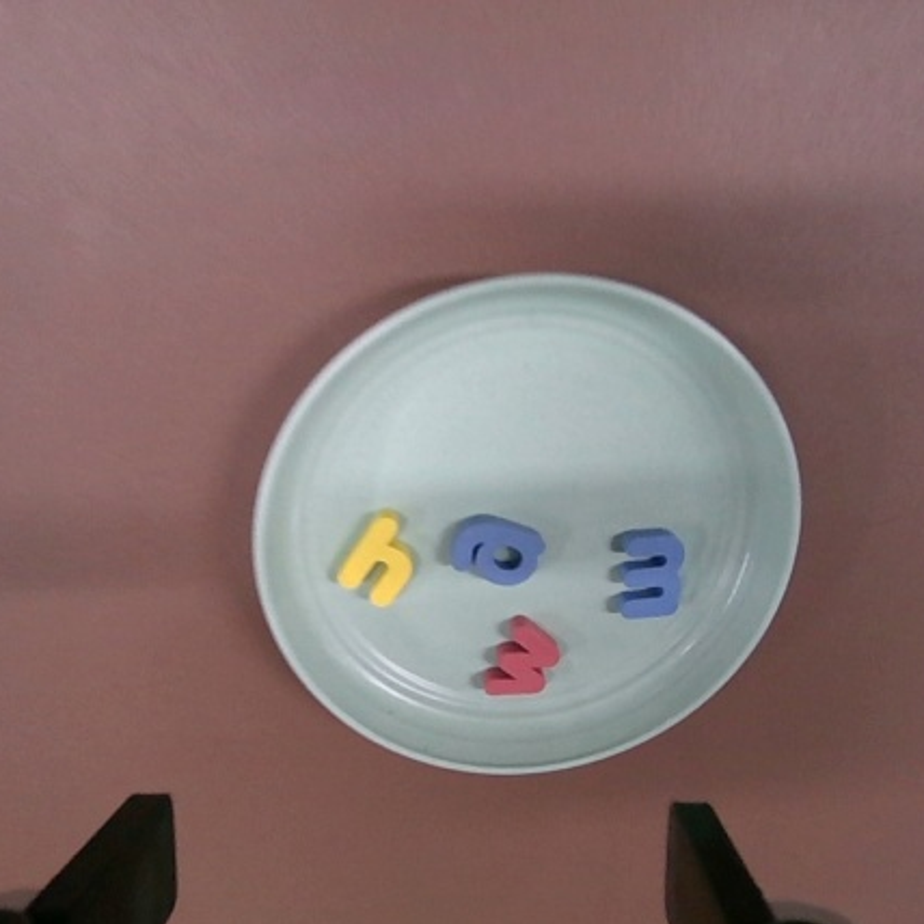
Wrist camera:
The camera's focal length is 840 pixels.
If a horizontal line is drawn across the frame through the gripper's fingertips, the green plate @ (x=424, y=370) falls above it.
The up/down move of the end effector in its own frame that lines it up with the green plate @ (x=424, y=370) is 0.106 m up.
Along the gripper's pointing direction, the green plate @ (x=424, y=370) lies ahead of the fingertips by 0.140 m.
